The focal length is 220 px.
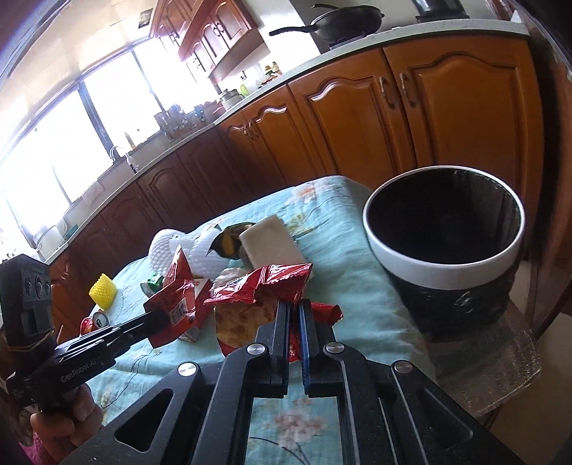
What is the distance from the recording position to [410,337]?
14.2cm

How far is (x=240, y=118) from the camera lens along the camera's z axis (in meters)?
1.19

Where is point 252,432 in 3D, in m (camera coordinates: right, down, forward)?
(-0.028, 0.158, 0.123)

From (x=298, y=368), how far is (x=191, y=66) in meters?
2.37

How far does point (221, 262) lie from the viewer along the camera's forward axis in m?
0.29

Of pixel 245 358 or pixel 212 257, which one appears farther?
pixel 212 257

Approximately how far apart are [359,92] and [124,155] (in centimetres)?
188.0

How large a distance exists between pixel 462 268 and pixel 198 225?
164.0 centimetres

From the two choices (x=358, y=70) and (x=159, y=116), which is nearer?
(x=358, y=70)

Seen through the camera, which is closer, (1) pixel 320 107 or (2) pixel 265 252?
(2) pixel 265 252

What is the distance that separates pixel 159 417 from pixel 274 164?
131.1 cm

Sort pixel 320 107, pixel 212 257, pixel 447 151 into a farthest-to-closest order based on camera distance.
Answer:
pixel 320 107 → pixel 447 151 → pixel 212 257

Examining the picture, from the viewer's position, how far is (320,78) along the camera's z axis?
0.66 meters

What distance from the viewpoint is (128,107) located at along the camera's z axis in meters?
1.48

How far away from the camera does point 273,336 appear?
0.08 meters

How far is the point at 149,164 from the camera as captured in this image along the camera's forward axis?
1268mm

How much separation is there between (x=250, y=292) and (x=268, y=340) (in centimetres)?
3.9

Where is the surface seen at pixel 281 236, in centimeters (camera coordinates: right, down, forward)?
(-0.4, 0.4, 22.7)

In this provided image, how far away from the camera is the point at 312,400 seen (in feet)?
0.43

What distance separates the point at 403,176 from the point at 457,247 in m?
0.15

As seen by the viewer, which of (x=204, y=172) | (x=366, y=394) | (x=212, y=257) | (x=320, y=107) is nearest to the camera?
(x=366, y=394)

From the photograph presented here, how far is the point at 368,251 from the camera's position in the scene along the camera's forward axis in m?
0.23

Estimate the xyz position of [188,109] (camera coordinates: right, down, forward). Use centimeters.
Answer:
(-86.3, -109.8, 163.2)
